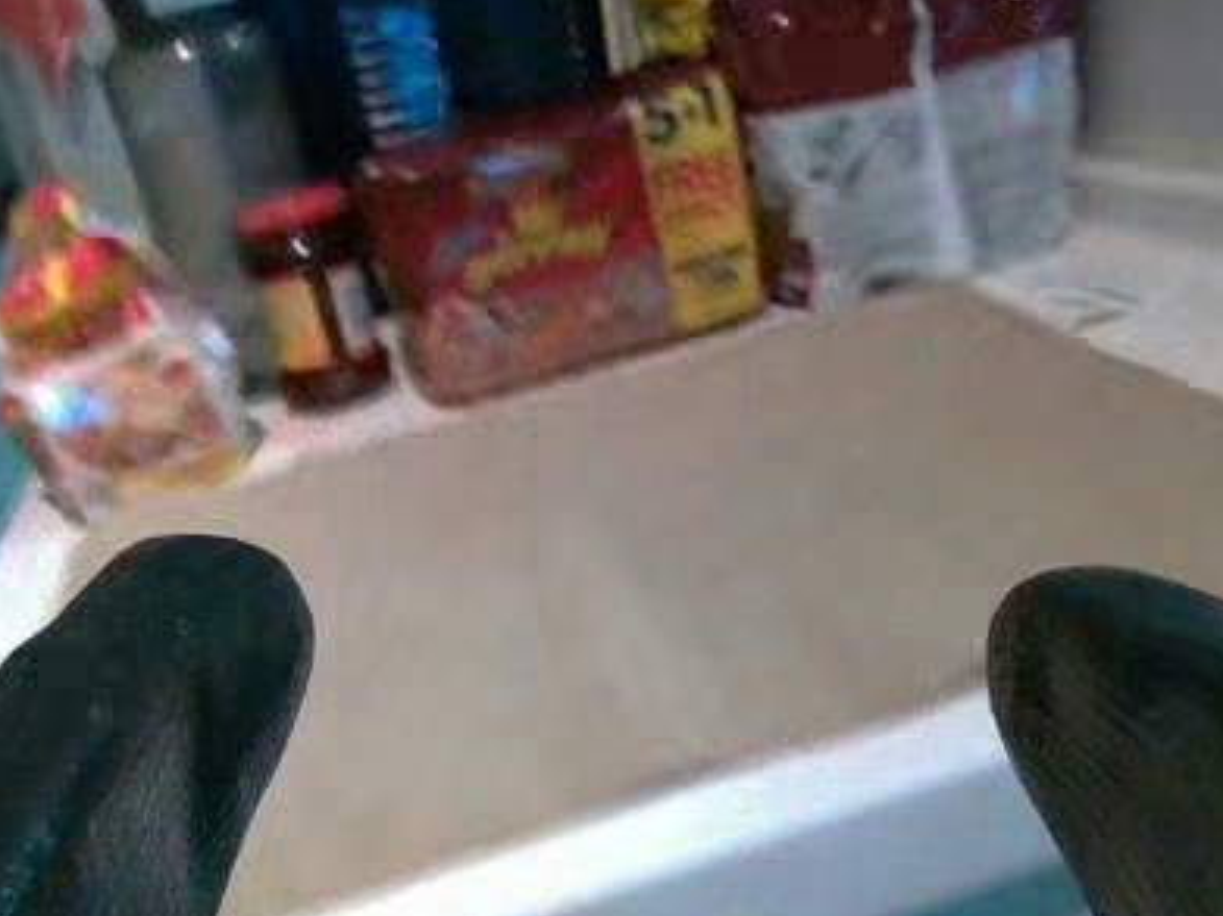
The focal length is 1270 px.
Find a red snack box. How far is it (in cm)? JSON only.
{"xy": [561, 242], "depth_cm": 59.0}
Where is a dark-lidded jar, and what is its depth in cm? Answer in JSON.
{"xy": [308, 292], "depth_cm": 62.9}
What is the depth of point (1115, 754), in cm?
8.4
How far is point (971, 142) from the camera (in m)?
0.593
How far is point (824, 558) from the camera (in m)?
0.387
